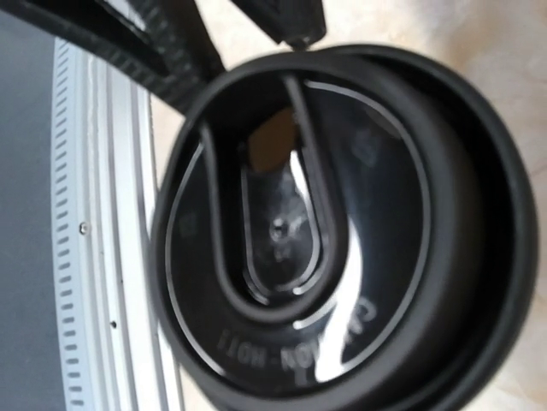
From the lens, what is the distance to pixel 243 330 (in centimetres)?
7.9

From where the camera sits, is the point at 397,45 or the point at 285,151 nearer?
the point at 285,151

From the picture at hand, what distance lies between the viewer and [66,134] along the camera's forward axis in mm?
364

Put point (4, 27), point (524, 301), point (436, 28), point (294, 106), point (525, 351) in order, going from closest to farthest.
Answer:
point (524, 301)
point (294, 106)
point (525, 351)
point (436, 28)
point (4, 27)

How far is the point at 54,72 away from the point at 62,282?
209 mm

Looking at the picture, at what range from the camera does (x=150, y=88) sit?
0.107m

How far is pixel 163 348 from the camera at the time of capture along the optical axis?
10.70 inches

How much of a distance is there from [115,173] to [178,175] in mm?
243

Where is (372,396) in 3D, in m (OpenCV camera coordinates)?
(0.015, 0.029, 0.061)

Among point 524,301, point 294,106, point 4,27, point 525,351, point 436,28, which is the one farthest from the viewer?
point 4,27

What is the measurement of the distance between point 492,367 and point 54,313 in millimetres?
356

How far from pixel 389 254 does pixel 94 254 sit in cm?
29.4

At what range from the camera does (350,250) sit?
7.4 centimetres

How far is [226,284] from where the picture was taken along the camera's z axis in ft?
0.271

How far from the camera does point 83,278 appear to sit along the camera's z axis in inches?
12.72

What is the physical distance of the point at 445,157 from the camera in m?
0.063

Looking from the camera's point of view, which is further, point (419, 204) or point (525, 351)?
point (525, 351)

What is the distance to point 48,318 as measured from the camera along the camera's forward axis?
34.4 centimetres

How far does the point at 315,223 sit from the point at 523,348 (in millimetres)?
143

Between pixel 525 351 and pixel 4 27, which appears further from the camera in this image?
pixel 4 27

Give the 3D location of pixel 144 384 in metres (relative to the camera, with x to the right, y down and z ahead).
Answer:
(-0.084, 0.120, 0.276)

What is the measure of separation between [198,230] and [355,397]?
4.8 cm

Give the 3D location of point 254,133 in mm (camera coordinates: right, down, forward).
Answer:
(-3, -16, 94)
